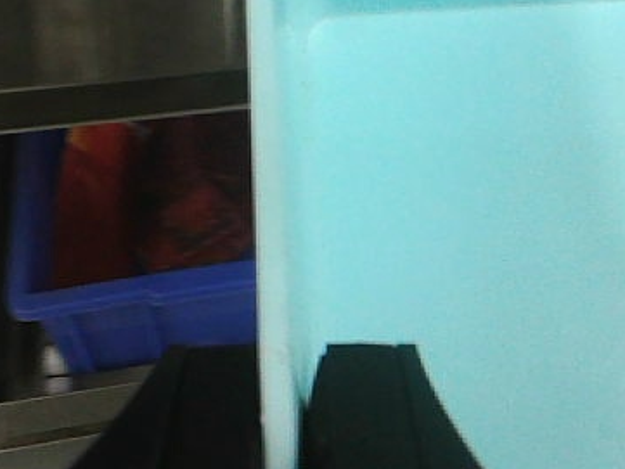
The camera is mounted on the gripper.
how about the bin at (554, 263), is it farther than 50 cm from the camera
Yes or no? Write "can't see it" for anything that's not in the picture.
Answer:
No
